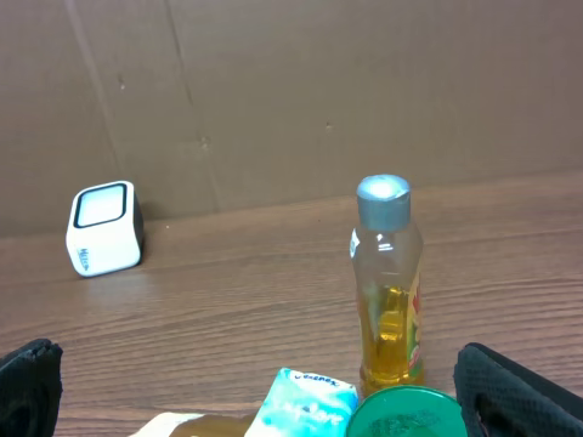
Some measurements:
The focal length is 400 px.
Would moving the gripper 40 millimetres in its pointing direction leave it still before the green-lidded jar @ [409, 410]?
yes

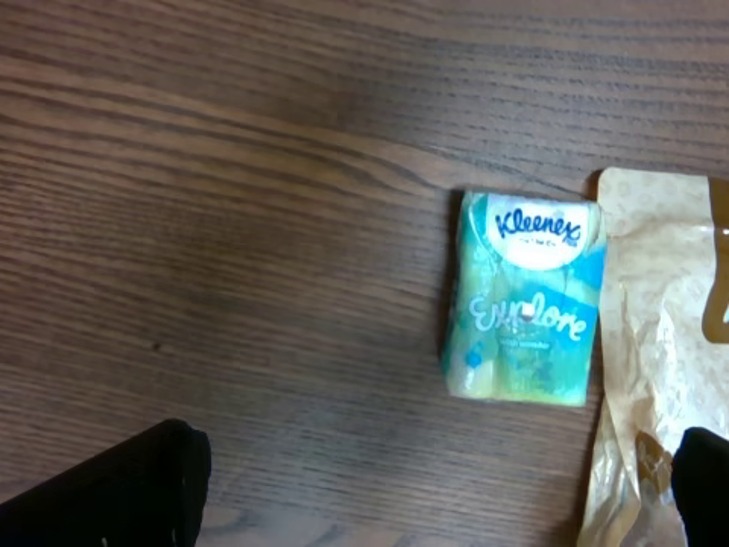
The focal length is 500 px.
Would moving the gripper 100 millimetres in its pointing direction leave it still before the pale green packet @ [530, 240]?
no

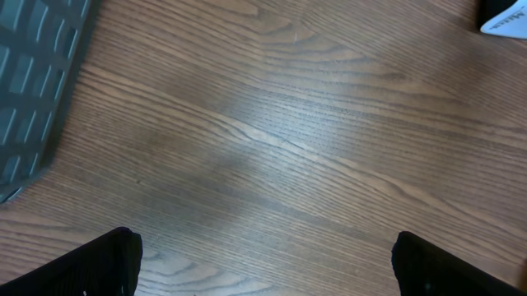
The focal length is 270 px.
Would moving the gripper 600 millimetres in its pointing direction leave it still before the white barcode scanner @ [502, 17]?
no

